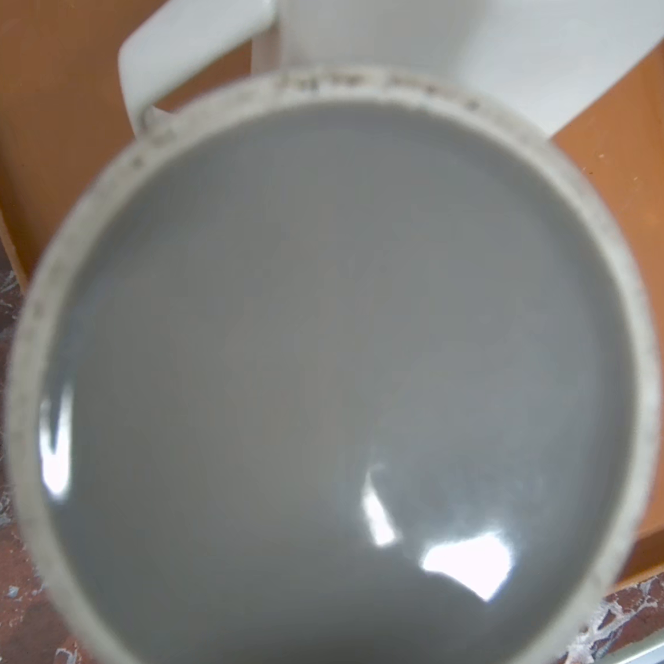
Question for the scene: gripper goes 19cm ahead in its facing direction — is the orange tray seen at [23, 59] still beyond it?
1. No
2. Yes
1
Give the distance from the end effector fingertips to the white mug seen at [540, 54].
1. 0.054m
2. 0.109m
2
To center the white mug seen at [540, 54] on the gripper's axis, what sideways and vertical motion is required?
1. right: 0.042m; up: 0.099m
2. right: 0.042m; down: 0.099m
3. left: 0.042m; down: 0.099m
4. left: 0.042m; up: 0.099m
1
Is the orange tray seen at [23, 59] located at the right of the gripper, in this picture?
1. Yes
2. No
2
